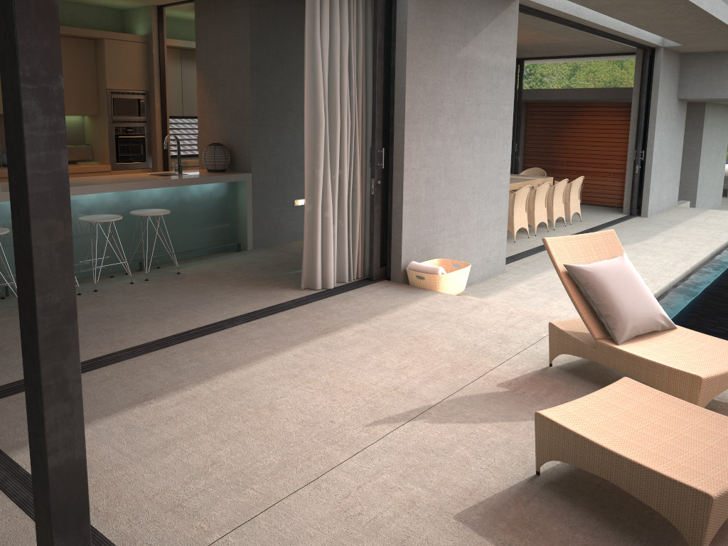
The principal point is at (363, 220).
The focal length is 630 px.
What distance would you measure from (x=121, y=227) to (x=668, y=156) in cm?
1121

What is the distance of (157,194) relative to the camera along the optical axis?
652 cm

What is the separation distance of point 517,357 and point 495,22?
4.11m

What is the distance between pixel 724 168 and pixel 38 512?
19625 millimetres

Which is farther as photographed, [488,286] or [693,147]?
[693,147]

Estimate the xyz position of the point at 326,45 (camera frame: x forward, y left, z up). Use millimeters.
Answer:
(5459, 324, 1522)

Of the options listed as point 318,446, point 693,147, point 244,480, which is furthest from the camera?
point 693,147

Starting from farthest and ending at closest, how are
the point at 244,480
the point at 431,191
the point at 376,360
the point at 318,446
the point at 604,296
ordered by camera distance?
the point at 431,191 > the point at 376,360 > the point at 604,296 > the point at 318,446 > the point at 244,480

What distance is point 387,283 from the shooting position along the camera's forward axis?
6051 mm

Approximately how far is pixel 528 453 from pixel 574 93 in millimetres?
12800

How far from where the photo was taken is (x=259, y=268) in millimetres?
6487

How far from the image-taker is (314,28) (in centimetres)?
536

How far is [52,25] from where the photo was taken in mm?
1777

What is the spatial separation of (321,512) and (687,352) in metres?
2.32

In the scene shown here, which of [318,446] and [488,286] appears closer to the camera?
[318,446]

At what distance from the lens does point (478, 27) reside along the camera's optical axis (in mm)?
6625

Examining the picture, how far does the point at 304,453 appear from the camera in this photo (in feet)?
9.77

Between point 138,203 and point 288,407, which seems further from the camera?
point 138,203

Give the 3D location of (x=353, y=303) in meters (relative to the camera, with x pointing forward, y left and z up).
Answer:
(5.37, 0.09, -0.71)

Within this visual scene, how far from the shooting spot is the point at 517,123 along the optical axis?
48.5ft

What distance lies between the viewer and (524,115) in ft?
60.6

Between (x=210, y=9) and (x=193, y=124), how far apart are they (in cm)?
281

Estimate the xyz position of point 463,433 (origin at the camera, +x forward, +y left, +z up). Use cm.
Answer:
(319, -50, -108)
